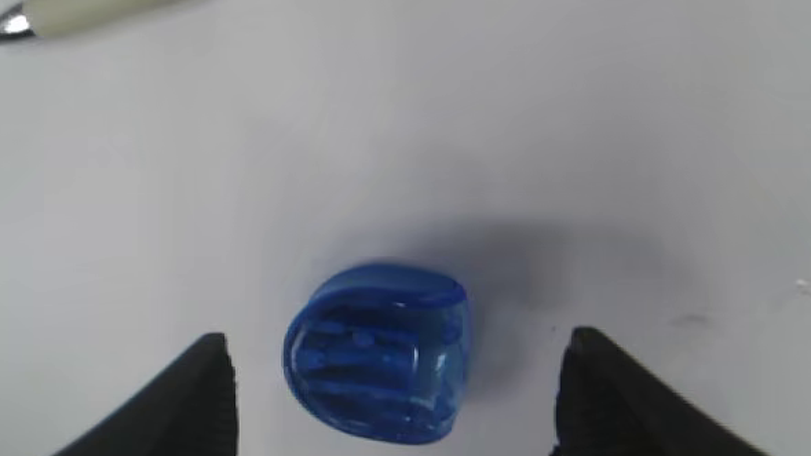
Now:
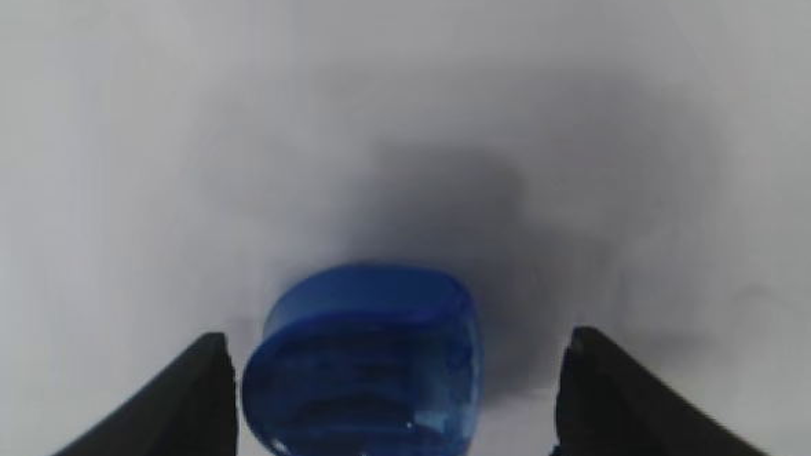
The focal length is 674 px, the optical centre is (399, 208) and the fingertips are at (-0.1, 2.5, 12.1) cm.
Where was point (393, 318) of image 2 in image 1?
[403, 297]
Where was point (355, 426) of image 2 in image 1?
[369, 387]
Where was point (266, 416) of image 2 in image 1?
[302, 372]
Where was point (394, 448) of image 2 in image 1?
[398, 409]
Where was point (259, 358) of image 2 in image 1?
[300, 321]
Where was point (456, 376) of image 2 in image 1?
[449, 352]
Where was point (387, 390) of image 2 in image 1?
[395, 361]
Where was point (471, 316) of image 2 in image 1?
[464, 307]
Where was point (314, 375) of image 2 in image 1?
[341, 341]
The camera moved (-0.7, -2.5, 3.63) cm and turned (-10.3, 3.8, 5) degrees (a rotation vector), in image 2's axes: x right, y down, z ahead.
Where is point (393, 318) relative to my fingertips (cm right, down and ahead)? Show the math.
Same point in image 1: (403, 297)
Lens distortion: small
Without the rotation = (403, 297) rotated by (10.3, -3.8, -5) degrees = (361, 177)
Parallax in y = 177 - 318 = -141 px
Pixels from centre = 177 - 208 = -31 px
Depth = (focal length × move down - pixels from centre × move ahead) / parallax = (674 × (-2.5) - (-31) × 3.63) / (-141) = (-1685 - (-112.53)) / (-141) = -1572.47 / (-141) = 11.2 cm
Right of the camera = (x - centre x) × depth / focal length = (393 - 399) × 11.2 / 674 = -0.1 cm
Down from the camera = (y - centre y) × depth / focal length = (318 - 208) × 11.2 / 674 = 1.8 cm
From the fingertips = (right, down, depth) - fingertips = (-0.1, 1.8, 11.2) - (-0.1, 2.5, 12.1) = (0.0, -0.7, -0.9) cm
Would closing now pinch that exact spot? maybe
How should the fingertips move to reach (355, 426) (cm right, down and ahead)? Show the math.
Same point in image 1: (369, 387)
Lens distortion: small
Without the rotation = (369, 387) rotated by (10.3, -3.8, -5) degrees = (336, 266)
Parallax in y = 266 - 426 = -160 px
Pixels from centre = 266 - 208 = 58 px
Depth = (focal length × move down - pixels from centre × move ahead) / parallax = (674 × (-2.5) - 58 × 3.63) / (-160) = (-1685 - 210.54) / (-160) = -1895.54 / (-160) = 11.8 cm
Right of the camera = (x - centre x) × depth / focal length = (355 - 399) × 11.8 / 674 = -0.8 cm
Down from the camera = (y - centre y) × depth / focal length = (426 - 208) × 11.8 / 674 = 3.8 cm
From the fingertips = (right, down, depth) - fingertips = (-0.8, 3.8, 11.8) - (-0.1, 2.5, 12.1) = (-0.7, 1.3, -0.3) cm
Would closing now pinch that exact spot? maybe
